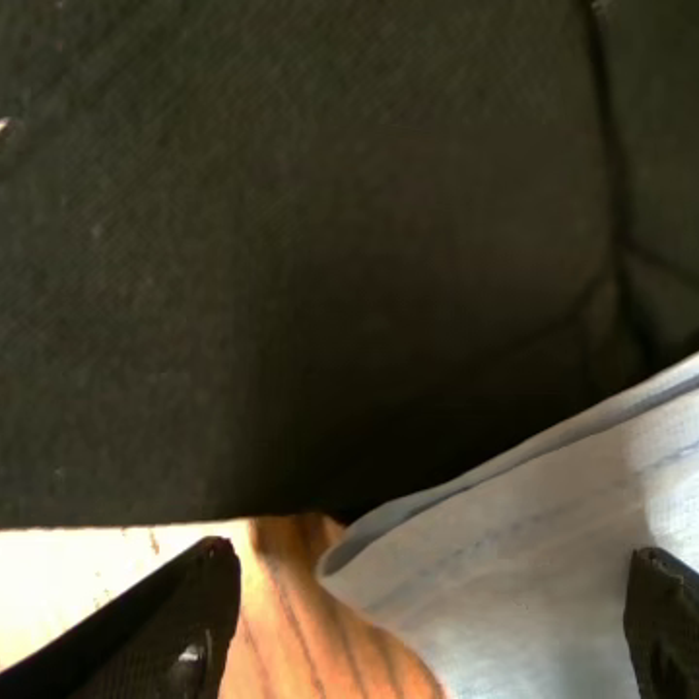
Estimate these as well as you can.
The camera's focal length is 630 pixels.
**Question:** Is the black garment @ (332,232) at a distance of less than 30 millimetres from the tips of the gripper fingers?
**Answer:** no

